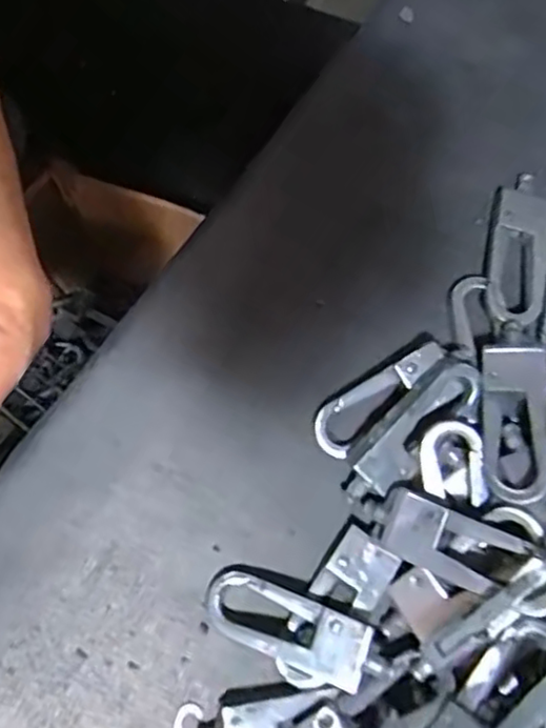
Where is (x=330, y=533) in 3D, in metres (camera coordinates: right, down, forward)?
(0.014, 0.041, 0.177)

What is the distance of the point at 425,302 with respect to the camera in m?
0.191

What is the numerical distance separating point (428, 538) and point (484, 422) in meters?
0.032

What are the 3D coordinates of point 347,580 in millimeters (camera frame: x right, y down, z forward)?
(17, 51, 173)

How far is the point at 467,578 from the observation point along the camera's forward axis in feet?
0.535

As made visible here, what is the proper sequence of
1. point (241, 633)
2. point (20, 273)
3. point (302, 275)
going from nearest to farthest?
point (20, 273) → point (241, 633) → point (302, 275)

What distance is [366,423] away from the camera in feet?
0.588

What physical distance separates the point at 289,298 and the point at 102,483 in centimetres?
6.9

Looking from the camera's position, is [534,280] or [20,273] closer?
[20,273]

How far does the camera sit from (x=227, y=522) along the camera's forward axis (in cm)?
17.7

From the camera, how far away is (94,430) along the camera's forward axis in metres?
0.177

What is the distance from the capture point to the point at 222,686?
17.0cm

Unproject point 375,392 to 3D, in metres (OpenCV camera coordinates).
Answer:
(0.025, 0.007, 0.179)

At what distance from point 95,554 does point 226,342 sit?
62 millimetres

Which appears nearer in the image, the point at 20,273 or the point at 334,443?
the point at 20,273

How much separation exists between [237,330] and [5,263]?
0.212 feet

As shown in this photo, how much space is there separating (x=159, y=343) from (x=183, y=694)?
0.084m

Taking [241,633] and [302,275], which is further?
[302,275]

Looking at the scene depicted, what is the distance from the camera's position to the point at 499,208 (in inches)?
7.51

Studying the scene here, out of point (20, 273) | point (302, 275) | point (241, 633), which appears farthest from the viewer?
point (302, 275)

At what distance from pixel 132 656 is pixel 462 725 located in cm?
7.4

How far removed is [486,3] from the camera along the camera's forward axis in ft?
0.664

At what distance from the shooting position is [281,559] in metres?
0.176
